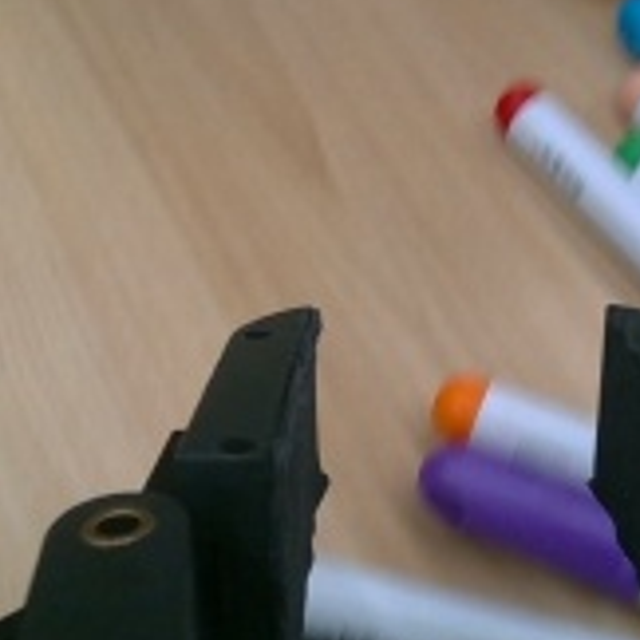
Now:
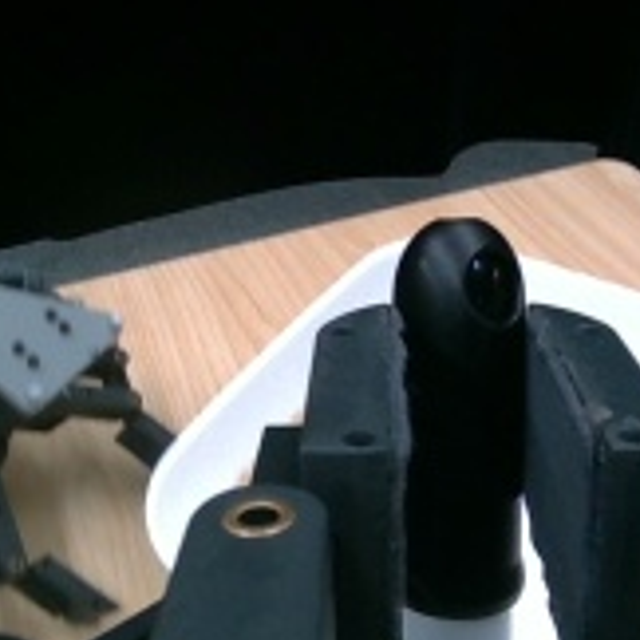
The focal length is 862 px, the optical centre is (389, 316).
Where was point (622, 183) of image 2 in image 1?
out of view
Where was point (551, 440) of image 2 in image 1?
on the gripper
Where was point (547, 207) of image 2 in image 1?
out of view
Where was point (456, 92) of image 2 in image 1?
out of view
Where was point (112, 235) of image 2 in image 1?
out of view
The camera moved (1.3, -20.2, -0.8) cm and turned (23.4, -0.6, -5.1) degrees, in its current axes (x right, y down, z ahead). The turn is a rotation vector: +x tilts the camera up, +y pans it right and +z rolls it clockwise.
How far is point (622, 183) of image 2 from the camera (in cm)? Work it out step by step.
Match in image 1: out of view, so can't triangulate
Estimated depth ~ 67.8 cm
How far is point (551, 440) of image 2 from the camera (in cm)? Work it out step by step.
Match in image 1: it moves with the camera, so can't triangulate
Estimated depth ~ 9.0 cm
